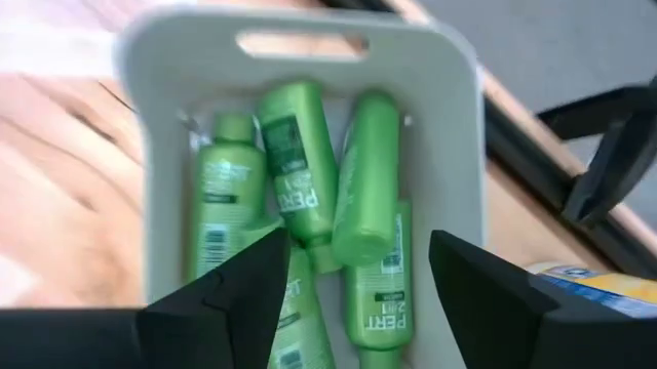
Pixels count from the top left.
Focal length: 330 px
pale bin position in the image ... (154, 154)
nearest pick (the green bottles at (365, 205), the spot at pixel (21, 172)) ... green bottles at (365, 205)
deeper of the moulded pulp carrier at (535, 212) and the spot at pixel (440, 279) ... Not in view
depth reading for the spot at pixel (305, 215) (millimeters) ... 171
